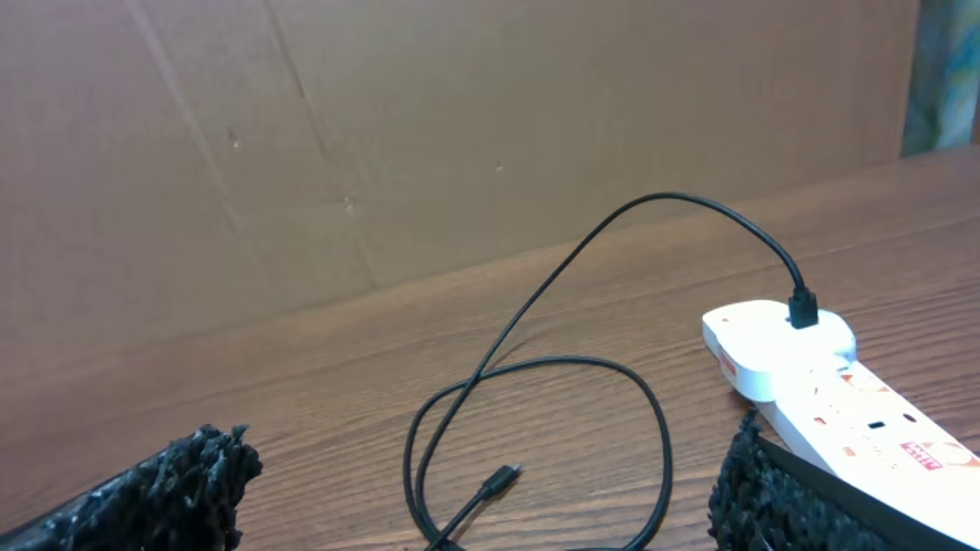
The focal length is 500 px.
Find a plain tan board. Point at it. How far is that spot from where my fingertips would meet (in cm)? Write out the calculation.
Where the fingertips would meet: at (484, 455), depth ≈ 9.5 cm
Plain tan board: at (515, 112), depth ≈ 56.9 cm
Ahead = object depth - fingertip depth = 56.9 - 9.5 = 47.4 cm
Right of the fingertips ≈ 3.4 cm
Down from the fingertips ≈ -21.9 cm
Total distance = √(ahead² + right² + down²) = √(47.4² + 3.4² + (-21.9)²) = 52.3 cm
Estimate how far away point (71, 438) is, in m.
0.52
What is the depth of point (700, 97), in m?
0.56
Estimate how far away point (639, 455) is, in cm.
31.2
